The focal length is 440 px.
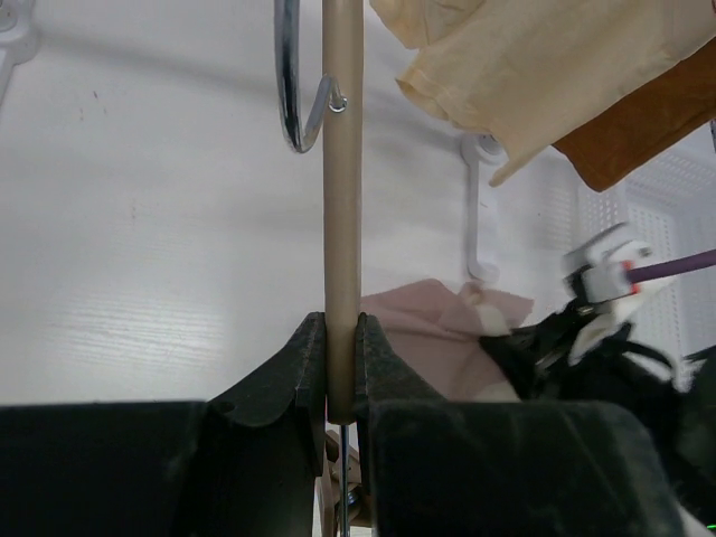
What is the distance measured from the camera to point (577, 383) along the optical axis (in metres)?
0.278

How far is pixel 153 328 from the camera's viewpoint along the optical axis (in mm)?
397

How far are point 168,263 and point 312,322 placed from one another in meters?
0.331

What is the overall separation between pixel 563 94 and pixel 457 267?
246 mm

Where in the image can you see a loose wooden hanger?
(342, 168)

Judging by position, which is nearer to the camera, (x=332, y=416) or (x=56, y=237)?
(x=332, y=416)

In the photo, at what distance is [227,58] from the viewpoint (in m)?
0.494

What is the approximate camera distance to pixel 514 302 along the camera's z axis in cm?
51.2

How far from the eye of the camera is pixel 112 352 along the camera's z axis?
0.381 metres

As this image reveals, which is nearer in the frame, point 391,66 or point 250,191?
point 250,191

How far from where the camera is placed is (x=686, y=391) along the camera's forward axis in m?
0.204

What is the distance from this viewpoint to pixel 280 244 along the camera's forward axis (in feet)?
1.505

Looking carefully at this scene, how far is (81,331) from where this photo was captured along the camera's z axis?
1.235 feet

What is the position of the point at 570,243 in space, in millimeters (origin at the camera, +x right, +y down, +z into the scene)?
(287, -43, 598)

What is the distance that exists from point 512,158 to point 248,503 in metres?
0.373

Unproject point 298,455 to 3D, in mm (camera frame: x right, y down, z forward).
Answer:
(-11, 32, 76)

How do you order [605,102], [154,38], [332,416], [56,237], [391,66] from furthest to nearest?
1. [391,66]
2. [154,38]
3. [56,237]
4. [605,102]
5. [332,416]

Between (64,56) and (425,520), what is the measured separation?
0.553m
